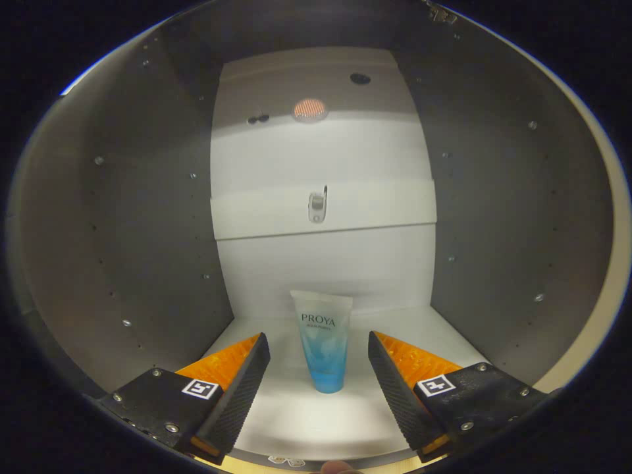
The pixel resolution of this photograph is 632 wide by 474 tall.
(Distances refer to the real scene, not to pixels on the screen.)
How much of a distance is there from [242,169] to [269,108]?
0.13 m

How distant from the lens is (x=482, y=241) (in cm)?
18.8

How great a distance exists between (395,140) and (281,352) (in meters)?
0.39

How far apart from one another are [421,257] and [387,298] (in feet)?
0.30

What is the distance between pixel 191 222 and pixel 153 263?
0.10 m

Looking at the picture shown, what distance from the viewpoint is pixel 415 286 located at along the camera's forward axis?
313 mm

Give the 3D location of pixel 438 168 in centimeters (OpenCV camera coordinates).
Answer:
(17.5, -11.6, 26.2)

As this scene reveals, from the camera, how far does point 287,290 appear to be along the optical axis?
1.067 feet

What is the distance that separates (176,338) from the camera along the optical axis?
0.612 feet

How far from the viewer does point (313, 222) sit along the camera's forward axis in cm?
30.5

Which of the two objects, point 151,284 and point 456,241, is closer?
point 151,284

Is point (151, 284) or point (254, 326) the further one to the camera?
point (254, 326)

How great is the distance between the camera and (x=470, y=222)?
208 millimetres

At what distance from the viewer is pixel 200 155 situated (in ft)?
0.92

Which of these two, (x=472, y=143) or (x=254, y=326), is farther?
(x=254, y=326)

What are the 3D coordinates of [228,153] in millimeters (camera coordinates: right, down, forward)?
(-140, -156, 303)

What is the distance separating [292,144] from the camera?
29.6cm

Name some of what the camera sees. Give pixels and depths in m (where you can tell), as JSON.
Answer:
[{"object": "cabinet", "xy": [296, 421]}, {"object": "white rail", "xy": [263, 214], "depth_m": 0.309}, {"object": "small metal fitting", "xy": [317, 205], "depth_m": 0.302}, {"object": "small tube", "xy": [324, 340]}, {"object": "white back panel", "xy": [322, 263], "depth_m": 0.314}]
